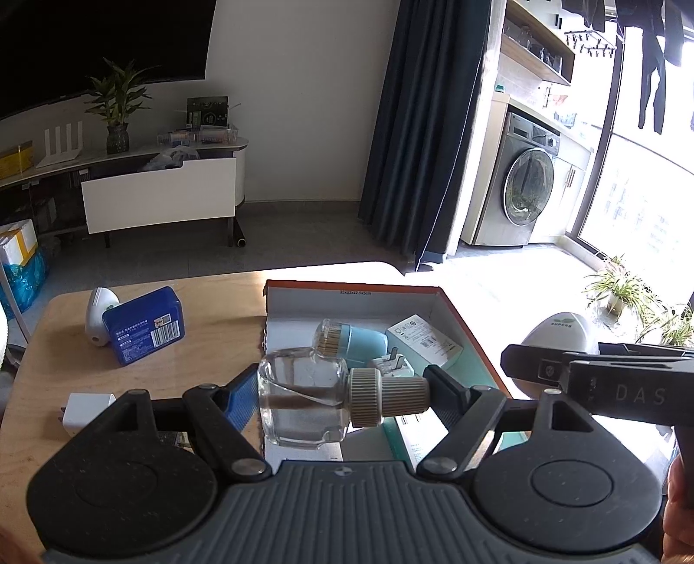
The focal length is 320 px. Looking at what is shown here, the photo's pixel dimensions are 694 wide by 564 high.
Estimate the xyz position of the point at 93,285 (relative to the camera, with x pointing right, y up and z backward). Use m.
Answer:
(-0.992, 0.048, -0.974)

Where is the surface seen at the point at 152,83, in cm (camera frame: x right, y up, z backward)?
(-87.3, 95.9, -100.8)

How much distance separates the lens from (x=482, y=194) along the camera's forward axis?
64.00 inches

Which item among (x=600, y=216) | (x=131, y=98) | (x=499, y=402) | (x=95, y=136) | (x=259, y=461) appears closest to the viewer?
(x=259, y=461)

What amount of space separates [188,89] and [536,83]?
259.2 centimetres

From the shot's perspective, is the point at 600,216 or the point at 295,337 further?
the point at 600,216

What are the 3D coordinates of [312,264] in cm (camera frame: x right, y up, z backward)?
(-14.6, 13.8, -134.1)

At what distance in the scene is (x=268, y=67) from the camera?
3.999 feet

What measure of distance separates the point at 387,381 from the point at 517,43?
97.17 inches

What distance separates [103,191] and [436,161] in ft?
4.25

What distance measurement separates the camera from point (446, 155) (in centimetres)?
116.7

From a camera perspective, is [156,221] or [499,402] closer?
[499,402]

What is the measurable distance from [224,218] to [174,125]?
55.8 centimetres

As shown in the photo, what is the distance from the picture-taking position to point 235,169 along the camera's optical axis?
1.08 meters

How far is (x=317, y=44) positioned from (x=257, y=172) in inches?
29.32

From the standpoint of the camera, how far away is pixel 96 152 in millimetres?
1004

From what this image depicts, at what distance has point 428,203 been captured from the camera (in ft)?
4.25

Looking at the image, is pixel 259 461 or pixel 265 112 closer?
pixel 259 461

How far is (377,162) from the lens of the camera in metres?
1.58

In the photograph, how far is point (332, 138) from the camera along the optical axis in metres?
1.57

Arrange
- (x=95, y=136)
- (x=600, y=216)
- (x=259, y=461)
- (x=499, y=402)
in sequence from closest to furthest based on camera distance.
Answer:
(x=259, y=461) < (x=499, y=402) < (x=95, y=136) < (x=600, y=216)

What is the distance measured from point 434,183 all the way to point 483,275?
0.57m

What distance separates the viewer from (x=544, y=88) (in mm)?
1974
